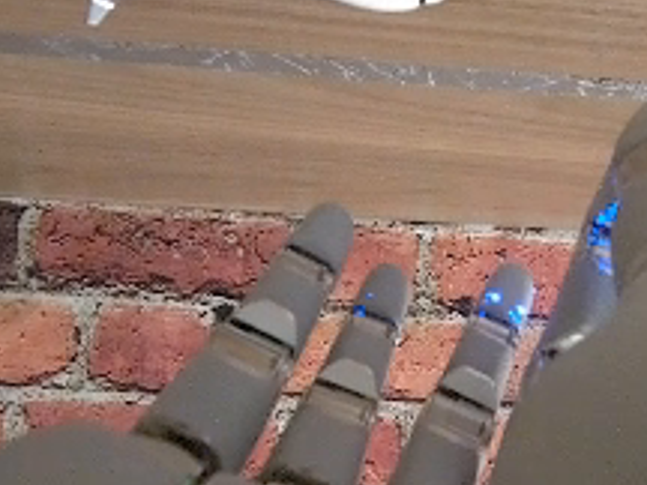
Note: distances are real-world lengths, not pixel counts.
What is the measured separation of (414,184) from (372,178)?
28 millimetres

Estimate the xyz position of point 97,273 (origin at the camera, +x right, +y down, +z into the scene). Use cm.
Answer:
(-16.3, 2.7, 55.0)

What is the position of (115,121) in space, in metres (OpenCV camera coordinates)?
(-0.100, -0.053, 0.381)

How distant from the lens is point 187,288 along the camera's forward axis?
54.5cm

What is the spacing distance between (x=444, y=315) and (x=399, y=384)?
0.208 ft

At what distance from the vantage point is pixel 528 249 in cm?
53.7

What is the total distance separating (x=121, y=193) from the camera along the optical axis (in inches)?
20.71

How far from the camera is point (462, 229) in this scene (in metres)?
0.54

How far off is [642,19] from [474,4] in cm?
5.9

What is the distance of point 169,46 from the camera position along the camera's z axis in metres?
0.29

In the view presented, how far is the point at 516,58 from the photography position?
0.883 feet

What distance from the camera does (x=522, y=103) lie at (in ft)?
1.00

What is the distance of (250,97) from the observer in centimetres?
33.2

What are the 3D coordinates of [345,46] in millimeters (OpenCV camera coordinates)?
(12, -68, 277)

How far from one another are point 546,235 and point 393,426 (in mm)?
194

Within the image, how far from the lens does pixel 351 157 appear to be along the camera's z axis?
0.40m
